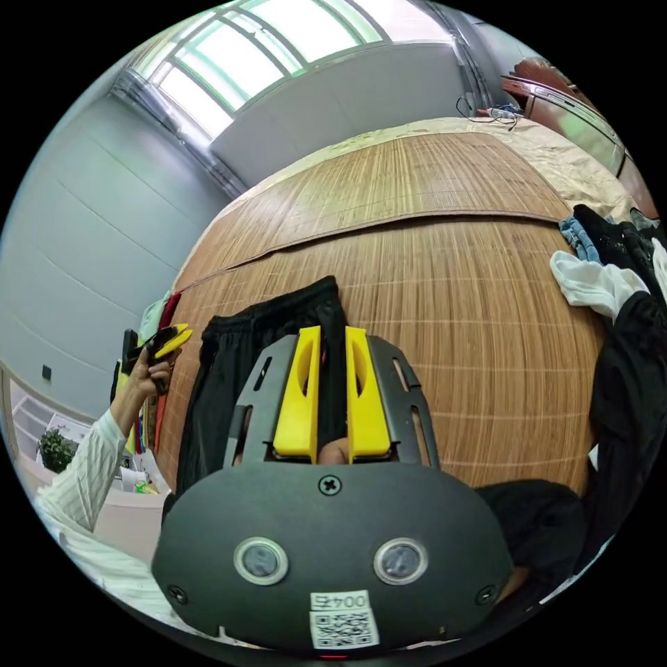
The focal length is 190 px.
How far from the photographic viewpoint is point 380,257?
325 millimetres

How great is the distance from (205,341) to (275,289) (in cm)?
22.6

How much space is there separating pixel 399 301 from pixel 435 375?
0.120 m

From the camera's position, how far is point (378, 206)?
1.237 ft

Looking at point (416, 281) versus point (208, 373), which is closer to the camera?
point (416, 281)

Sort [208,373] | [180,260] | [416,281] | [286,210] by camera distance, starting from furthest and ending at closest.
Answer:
1. [180,260]
2. [286,210]
3. [208,373]
4. [416,281]

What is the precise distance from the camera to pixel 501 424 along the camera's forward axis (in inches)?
6.38

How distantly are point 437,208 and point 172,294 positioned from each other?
1.175 metres

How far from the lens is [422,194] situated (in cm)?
33.5

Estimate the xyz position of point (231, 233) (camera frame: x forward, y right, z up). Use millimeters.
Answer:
(786, -513, 525)

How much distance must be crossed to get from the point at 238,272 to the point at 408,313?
53.1 centimetres

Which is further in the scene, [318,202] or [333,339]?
[318,202]

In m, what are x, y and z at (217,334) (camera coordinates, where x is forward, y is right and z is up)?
(0.424, -0.291, 0.014)

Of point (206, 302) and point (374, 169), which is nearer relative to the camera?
point (374, 169)

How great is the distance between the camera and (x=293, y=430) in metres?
0.065

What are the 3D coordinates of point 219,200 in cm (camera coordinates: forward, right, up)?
(171.8, -139.9, 167.7)

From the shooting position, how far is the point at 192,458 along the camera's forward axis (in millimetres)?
349

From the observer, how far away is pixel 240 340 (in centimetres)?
38.6

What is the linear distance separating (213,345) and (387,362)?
18.24 inches

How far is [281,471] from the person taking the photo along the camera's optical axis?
0.047 metres

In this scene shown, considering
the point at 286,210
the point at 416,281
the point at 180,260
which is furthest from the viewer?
the point at 180,260

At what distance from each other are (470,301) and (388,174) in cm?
46.2

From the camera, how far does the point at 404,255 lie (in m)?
0.304
